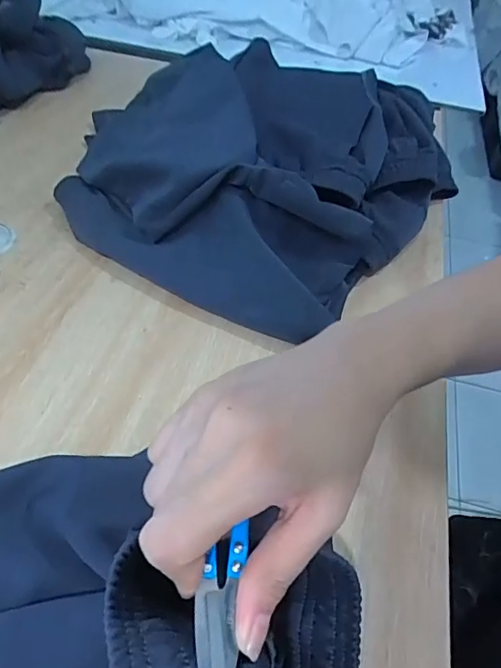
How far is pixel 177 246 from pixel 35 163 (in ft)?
0.941

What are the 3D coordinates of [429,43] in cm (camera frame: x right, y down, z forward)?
(40.6, -65.9, 112.1)

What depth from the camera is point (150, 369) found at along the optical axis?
0.437 m

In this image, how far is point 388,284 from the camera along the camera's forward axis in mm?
543

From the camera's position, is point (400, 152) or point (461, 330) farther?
point (400, 152)

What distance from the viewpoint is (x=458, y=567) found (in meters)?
0.385

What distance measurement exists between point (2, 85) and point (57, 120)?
0.095 m

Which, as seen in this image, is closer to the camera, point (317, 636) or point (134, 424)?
point (317, 636)

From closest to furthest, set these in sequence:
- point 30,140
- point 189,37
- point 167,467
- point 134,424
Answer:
point 167,467 → point 134,424 → point 30,140 → point 189,37

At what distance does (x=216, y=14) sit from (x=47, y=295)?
810 mm

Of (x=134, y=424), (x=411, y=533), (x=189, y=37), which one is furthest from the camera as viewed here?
(x=189, y=37)

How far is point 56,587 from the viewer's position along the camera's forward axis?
11.52 inches

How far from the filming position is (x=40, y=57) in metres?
0.776

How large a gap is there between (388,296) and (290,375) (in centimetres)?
34.6

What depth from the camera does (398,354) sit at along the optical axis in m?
0.230

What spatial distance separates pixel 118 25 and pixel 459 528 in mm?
1166

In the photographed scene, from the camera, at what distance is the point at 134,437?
386 mm

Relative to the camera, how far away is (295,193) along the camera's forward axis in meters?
0.485

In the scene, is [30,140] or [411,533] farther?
[30,140]

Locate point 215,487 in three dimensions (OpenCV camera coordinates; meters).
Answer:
(-0.012, 0.053, 0.171)

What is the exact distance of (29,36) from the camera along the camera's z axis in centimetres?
75.8

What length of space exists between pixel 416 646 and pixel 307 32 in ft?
3.674

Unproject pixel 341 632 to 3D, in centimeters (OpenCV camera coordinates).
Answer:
(4.9, 16.2, 26.9)
